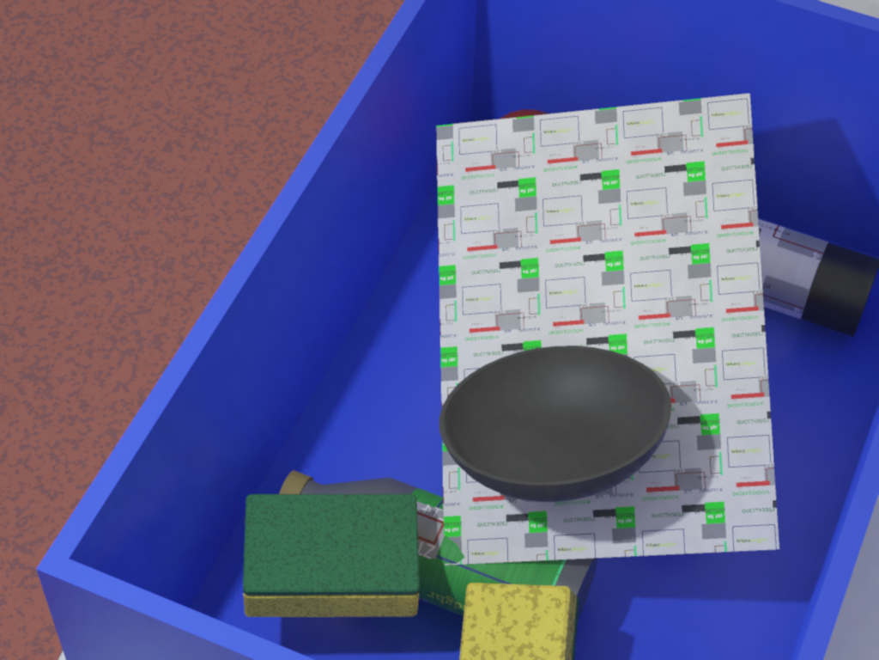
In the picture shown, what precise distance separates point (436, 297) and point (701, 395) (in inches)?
11.09

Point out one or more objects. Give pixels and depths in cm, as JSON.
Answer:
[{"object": "bowl", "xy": [555, 422], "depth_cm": 114.0}]

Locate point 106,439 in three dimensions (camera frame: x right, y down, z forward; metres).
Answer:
(-0.386, 0.127, 2.081)

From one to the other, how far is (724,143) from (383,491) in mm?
316

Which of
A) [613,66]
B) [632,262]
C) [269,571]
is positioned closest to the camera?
[269,571]

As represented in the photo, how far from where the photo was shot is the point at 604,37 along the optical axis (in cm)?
132.4

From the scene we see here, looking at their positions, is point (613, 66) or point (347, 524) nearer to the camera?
point (347, 524)

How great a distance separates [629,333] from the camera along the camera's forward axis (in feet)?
3.775

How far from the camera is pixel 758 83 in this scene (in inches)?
51.02

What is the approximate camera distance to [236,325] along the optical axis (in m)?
1.088

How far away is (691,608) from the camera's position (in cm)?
119.5

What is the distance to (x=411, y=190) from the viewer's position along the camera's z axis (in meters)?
1.355

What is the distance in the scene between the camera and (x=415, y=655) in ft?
3.839

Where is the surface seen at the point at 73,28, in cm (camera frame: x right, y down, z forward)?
(-50.6, -41.6, 248.4)

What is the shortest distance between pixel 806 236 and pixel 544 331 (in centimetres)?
26.2

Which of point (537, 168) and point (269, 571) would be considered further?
point (537, 168)

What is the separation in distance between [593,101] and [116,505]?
55.4cm

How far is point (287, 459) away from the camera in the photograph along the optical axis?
125.8 cm
